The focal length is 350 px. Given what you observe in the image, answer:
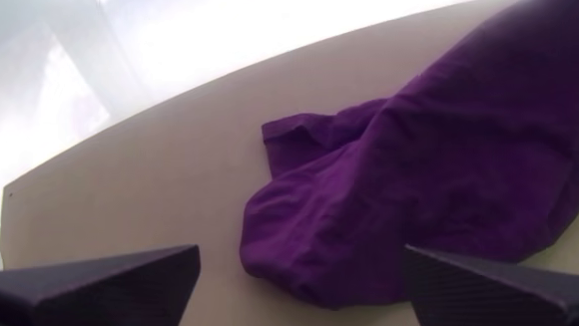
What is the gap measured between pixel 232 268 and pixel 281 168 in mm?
108

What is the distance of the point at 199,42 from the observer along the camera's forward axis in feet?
1.73

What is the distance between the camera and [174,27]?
0.49 m

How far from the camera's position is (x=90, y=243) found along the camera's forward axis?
332 mm

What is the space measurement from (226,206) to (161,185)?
8.4 cm

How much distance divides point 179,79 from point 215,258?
0.37 metres

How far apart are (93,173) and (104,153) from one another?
0.106 feet

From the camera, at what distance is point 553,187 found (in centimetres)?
24.4

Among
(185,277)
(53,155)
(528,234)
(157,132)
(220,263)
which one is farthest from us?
(53,155)

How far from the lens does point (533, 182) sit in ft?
0.81

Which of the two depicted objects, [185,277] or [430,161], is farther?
[430,161]

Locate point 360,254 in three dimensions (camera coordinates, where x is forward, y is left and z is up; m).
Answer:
(0.246, -0.053, -0.068)

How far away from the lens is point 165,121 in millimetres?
418

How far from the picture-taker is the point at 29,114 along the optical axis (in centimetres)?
47.1

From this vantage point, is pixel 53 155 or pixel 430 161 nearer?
pixel 430 161

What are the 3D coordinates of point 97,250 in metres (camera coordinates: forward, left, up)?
(0.327, 0.211, -0.095)

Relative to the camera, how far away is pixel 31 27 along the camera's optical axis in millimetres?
377

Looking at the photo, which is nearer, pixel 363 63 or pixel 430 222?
pixel 430 222

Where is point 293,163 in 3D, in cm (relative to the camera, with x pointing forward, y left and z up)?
(33.9, -0.4, 0.0)

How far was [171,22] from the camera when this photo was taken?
482mm

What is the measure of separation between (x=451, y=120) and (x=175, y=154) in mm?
295

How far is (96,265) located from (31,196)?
0.45 m

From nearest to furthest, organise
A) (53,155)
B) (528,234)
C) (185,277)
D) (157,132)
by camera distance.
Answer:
(185,277) < (528,234) < (157,132) < (53,155)
